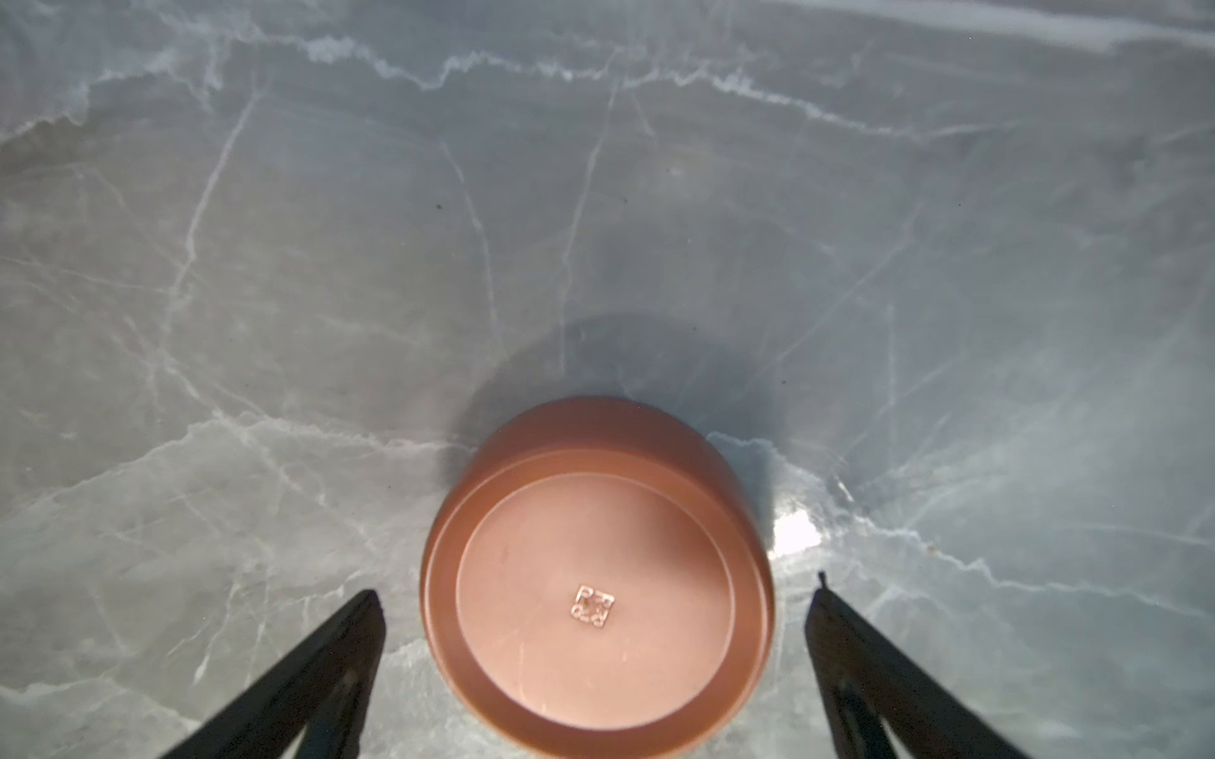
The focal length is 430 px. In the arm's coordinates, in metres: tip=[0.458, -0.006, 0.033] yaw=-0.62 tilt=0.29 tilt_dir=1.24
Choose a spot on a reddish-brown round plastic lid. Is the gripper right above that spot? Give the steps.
Reddish-brown round plastic lid: pixel (596, 578)
Going straight down, the gripper lands at: (598, 603)
Offset right in the image ≈ 0.000 m
Offset up in the image ≈ 0.006 m
Image right, in the arm's axes = (cos(yaw), sin(yaw)) = (cos(-0.62), sin(-0.62)) = (0.814, -0.581)
Image up, in the arm's axes = (-sin(yaw), cos(yaw)) = (0.581, 0.814)
Move = offset right · image right + offset up · image up = 0.000 · (0.814, -0.581) + 0.006 · (0.581, 0.814) = (0.003, 0.005) m
Target = tip + move = (0.458, -0.006) + (0.003, 0.005) = (0.461, -0.001) m
Distance to move = √(0.003² + 0.005²) = 0.006 m
Lined up (within 0.02 m)? 0.006 < 0.02, so yes
